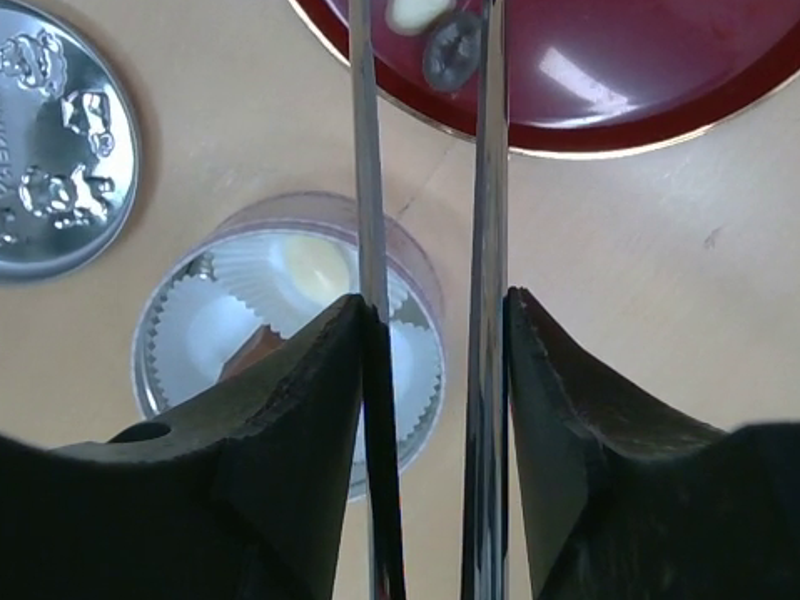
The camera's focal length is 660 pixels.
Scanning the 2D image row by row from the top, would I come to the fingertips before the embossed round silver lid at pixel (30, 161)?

no

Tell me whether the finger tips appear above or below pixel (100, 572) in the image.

above

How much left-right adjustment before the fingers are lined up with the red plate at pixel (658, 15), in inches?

right by 3.9 in

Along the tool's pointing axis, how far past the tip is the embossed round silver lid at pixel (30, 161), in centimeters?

approximately 14.3 cm

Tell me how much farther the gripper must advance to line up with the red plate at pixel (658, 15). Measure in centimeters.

approximately 19.0 cm

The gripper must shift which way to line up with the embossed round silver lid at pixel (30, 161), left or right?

left

